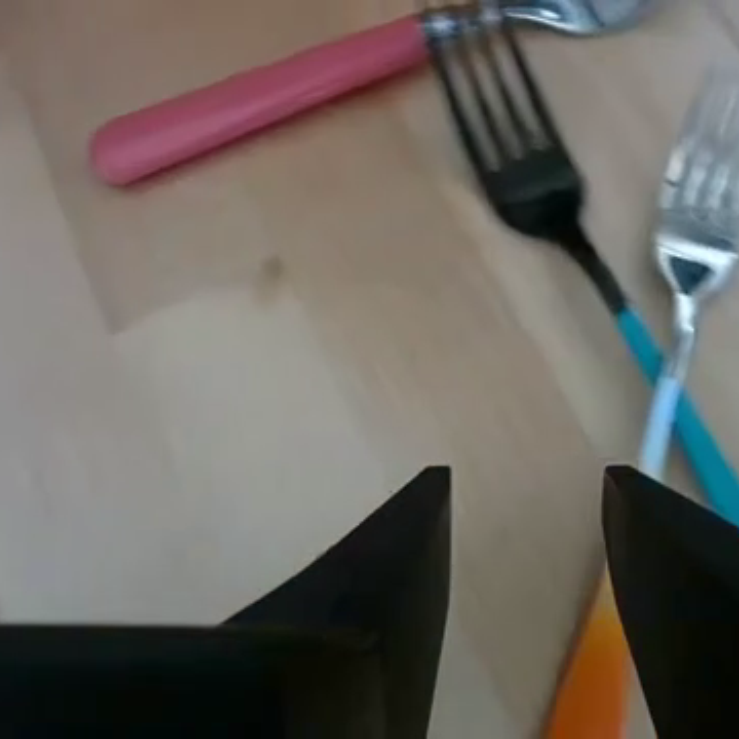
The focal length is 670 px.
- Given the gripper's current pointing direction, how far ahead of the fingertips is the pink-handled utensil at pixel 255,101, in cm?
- 9.7 cm.
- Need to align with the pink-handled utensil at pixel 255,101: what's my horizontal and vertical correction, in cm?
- Left: 6.7 cm, up: 6.4 cm.
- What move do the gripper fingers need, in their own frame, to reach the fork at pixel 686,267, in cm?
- Right: 4.6 cm, up: 2.4 cm, forward: 7.1 cm.
